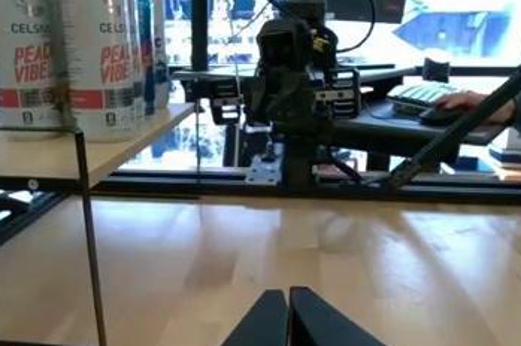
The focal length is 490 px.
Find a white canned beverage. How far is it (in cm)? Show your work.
Position in the image: (96, 11)
Endpoints: (67, 48), (129, 43)
Size in pixels = sqrt((129 - 67)^2 + (48 - 43)^2) = 62 px
Real size ≈ 5.3 cm
Distance from the camera = focal length * real size / size in pixels = 490 * 5.3 / 62 = 41.9 cm
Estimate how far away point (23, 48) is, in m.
0.416
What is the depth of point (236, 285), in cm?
48.5
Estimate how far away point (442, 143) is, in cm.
70.5
